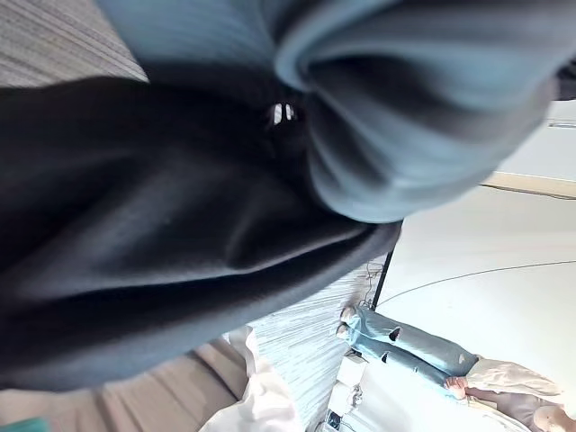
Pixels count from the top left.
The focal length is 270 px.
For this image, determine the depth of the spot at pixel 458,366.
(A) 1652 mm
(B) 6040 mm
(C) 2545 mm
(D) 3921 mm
(A) 1652 mm
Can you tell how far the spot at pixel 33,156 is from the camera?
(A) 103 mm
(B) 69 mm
(B) 69 mm
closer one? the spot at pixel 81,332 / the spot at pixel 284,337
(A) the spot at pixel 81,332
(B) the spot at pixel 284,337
(A) the spot at pixel 81,332
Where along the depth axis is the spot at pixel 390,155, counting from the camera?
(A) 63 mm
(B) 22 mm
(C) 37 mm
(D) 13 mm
(A) 63 mm
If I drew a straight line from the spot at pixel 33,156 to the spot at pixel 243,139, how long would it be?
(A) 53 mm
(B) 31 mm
(A) 53 mm
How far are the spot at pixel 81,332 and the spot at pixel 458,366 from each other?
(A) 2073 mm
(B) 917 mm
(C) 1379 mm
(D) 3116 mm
(A) 2073 mm
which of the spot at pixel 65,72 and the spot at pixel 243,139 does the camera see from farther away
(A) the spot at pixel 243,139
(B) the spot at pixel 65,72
(B) the spot at pixel 65,72
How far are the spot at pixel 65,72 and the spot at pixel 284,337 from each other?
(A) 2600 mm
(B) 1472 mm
(B) 1472 mm
